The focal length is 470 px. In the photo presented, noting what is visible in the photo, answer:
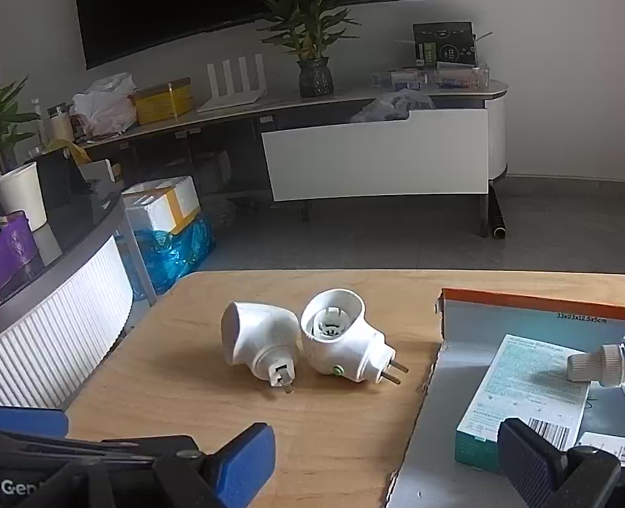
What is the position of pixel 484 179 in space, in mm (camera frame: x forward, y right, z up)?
(1099, 417, 194)

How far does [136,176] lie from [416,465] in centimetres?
148.3

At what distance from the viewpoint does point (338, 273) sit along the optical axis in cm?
47.9

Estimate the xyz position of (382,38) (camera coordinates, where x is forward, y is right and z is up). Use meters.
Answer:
(1.377, 0.196, 0.693)

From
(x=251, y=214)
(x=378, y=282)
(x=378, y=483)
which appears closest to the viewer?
(x=378, y=483)

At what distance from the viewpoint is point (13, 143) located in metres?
0.821

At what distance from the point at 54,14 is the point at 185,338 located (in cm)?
190.4

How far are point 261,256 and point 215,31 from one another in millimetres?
809

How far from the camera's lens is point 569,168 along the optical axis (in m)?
1.398

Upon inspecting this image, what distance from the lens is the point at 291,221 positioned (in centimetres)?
156.8

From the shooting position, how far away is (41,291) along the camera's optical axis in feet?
1.685

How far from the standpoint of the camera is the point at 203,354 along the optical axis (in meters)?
0.396

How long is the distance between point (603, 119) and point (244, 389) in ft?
4.785

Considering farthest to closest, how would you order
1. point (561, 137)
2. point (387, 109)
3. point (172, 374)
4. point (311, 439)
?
point (561, 137) > point (387, 109) > point (172, 374) > point (311, 439)

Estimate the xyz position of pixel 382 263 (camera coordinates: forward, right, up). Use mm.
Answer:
(1236, 184, -24)

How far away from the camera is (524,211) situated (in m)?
1.381

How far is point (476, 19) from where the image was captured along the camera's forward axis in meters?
1.264

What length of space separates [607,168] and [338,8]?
1023 mm

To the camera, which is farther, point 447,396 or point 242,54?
point 242,54

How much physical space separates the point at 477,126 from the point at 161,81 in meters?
1.170

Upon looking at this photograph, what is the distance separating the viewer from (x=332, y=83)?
1.336m

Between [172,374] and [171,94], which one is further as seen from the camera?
[171,94]

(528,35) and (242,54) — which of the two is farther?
(242,54)
